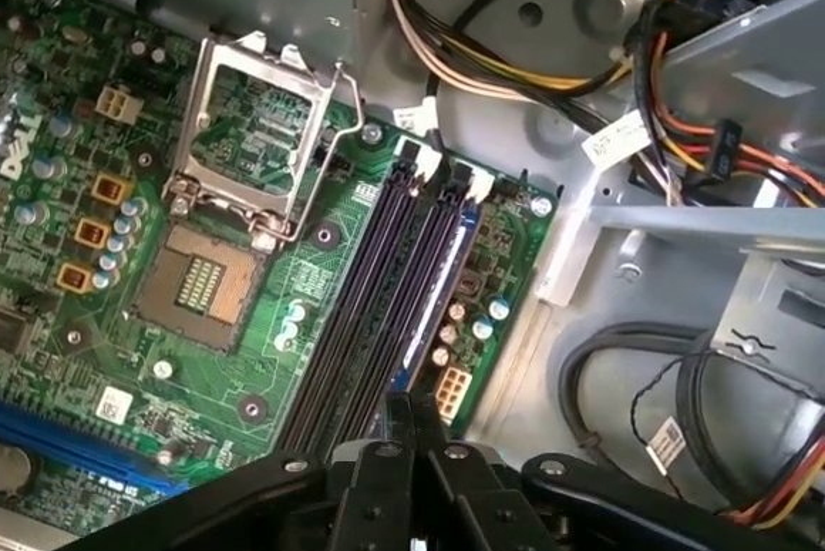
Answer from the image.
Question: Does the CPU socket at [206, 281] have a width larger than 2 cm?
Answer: yes

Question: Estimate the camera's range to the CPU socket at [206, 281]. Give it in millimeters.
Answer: 218

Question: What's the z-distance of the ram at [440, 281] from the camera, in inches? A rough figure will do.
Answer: 8

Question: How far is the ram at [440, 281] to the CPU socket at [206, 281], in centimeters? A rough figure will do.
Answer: 9

